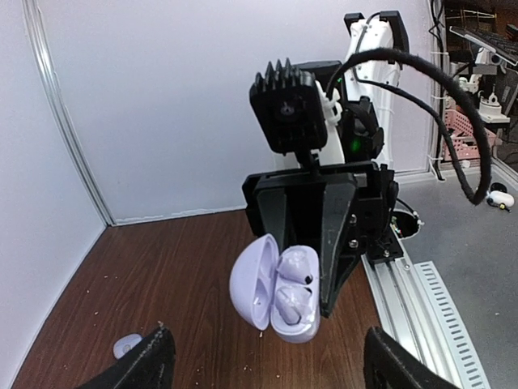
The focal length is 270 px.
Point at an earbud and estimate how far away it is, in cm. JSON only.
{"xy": [294, 267], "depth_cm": 12.2}
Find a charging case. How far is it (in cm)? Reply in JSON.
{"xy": [256, 279], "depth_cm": 11.3}
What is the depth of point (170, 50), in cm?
55.5
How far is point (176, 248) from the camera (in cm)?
61.5
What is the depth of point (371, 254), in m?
0.469
